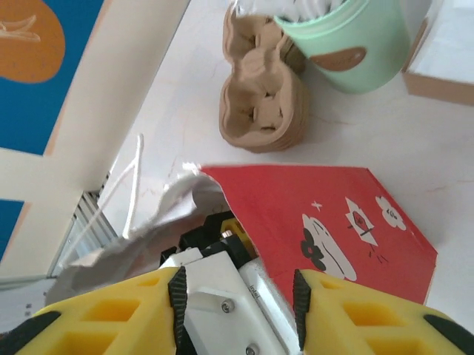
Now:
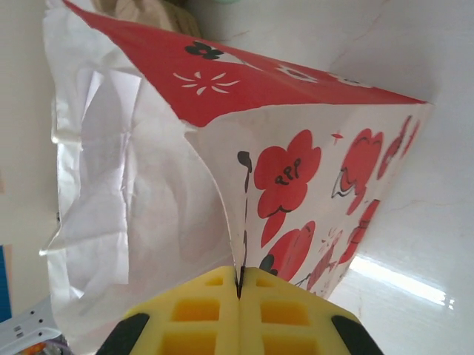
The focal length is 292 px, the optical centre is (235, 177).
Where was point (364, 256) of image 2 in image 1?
out of view
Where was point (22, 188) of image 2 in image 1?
[67, 157]
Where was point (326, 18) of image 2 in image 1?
[436, 148]
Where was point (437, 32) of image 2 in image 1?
out of view
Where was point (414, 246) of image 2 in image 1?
out of view
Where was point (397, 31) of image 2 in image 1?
out of view
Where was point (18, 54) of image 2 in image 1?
[123, 45]
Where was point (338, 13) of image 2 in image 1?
[449, 150]
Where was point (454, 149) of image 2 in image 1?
out of view
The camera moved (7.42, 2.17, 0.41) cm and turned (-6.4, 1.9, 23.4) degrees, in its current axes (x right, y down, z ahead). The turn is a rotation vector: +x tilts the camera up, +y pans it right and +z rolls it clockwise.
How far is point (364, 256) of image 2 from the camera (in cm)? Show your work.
Match in image 1: out of view, so can't triangulate
Depth ~ 32.1 cm
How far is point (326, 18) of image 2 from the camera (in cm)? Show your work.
Match in image 1: (436, 148)
Lens distortion: small
Without the rotation = (436, 148) rotated by (6.4, -1.9, -23.4) degrees = (394, 39)
Parallax in x = 394 - 326 = 68 px
Pixels from centre = 394 - 235 = 159 px
Depth = (focal length * move right - pixels from centre * move ahead) / parallax = (292 * 7.42 - 159 * 0.41) / 68 = (2166.64 - 65.19) / 68 = 2101.45 / 68 = 30.9 cm
